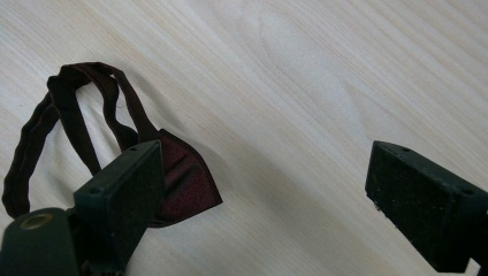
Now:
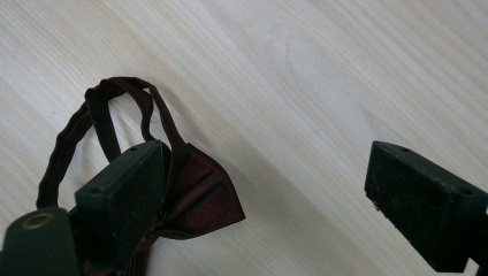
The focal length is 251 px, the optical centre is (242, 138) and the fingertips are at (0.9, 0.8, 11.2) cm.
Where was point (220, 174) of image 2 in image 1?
[194, 158]
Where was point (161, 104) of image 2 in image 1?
[128, 88]
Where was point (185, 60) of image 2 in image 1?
[154, 42]
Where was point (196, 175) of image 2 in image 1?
[170, 161]
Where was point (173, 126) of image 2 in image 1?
[142, 111]
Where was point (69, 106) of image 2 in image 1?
[36, 97]
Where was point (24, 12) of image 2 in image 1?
out of view
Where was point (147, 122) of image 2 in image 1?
[113, 108]
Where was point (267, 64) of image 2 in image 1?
[240, 42]
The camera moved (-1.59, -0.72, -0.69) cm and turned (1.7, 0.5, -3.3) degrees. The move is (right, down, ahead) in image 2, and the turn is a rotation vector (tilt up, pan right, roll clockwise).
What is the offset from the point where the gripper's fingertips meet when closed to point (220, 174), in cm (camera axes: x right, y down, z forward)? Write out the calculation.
Same point in image 1: (194, 158)
Lens distortion: small
Without the rotation = (194, 158) rotated by (-1.7, -0.5, 3.3) degrees = (190, 163)
Shift in x = 190 - 220 = -30 px
Pixels from centre = 190 - 242 = -52 px
Depth = (focal length * move right - pixels from centre * move ahead) / shift = (251 * (-1.59) - (-52) * (-0.69)) / (-30) = (-399.09 - 35.88) / (-30) = -434.97 / (-30) = 14.5 cm
Right of the camera = (x - centre x) * depth / focal length = (220 - 242) * 14.5 / 251 = -1.3 cm
Down from the camera = (y - centre y) * depth / focal length = (174 - 138) * 14.5 / 251 = 2.1 cm
From the fingertips = (right, down, depth) - fingertips = (-1.3, 2.1, 14.5) - (0.9, 0.8, 11.2) = (-2.2, 1.3, 3.3) cm
Between the fingers? no
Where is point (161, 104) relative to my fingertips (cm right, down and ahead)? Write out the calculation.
Same point in image 1: (128, 88)
Lens distortion: small
Without the rotation = (128, 88) rotated by (-1.7, -0.5, 3.3) degrees = (129, 89)
Shift in x = 129 - 161 = -32 px
Pixels from centre = 129 - 242 = -113 px
Depth = (focal length * move right - pixels from centre * move ahead) / shift = (251 * (-1.59) - (-113) * (-0.69)) / (-32) = (-399.09 - 77.97) / (-32) = -477.06 / (-32) = 14.9 cm
Right of the camera = (x - centre x) * depth / focal length = (161 - 242) * 14.9 / 251 = -4.8 cm
Down from the camera = (y - centre y) * depth / focal length = (104 - 138) * 14.9 / 251 = -2.0 cm
From the fingertips = (right, down, depth) - fingertips = (-4.8, -2.0, 14.9) - (0.9, 0.8, 11.2) = (-5.7, -2.8, 3.7) cm
Between the fingers? no
